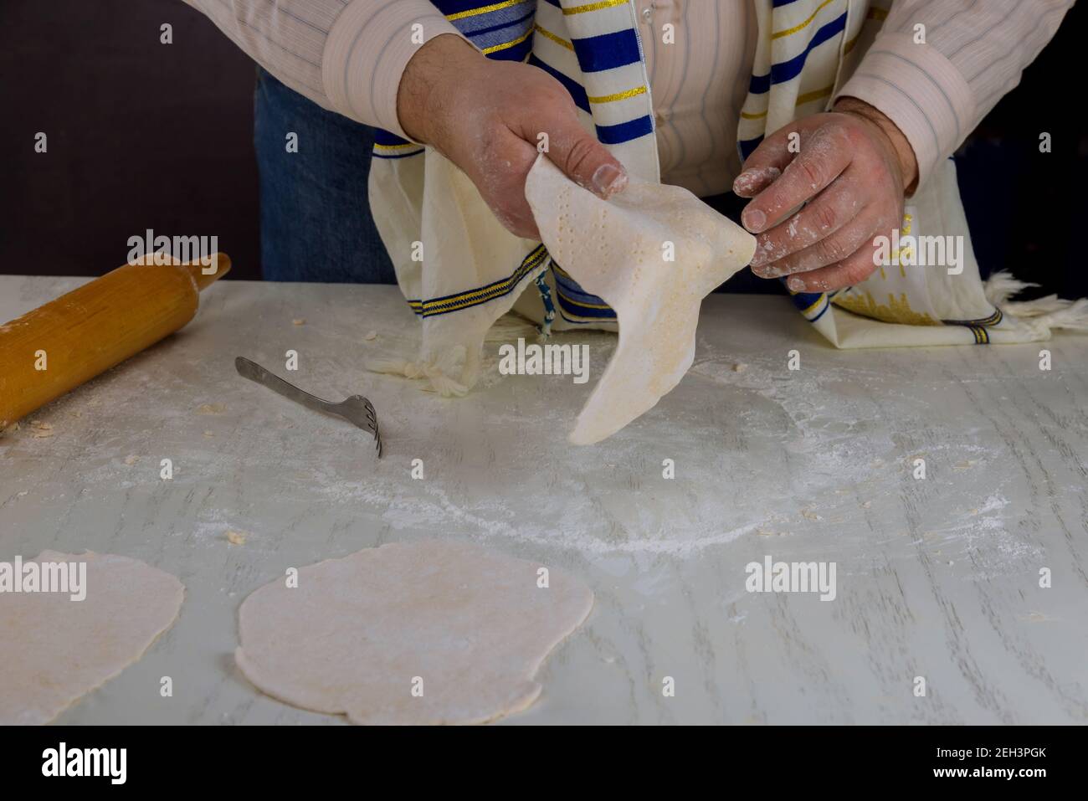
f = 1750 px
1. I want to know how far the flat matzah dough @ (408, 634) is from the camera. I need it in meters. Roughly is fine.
approximately 0.90 meters
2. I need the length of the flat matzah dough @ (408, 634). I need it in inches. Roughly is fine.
approximately 7 inches
